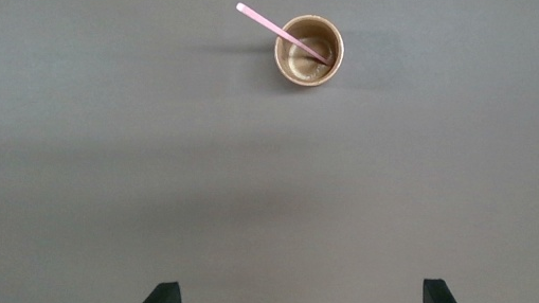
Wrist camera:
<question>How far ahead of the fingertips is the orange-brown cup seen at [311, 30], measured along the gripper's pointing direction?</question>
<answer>38.1 cm</answer>
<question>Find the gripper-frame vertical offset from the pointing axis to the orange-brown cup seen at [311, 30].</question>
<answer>up 15.5 cm</answer>
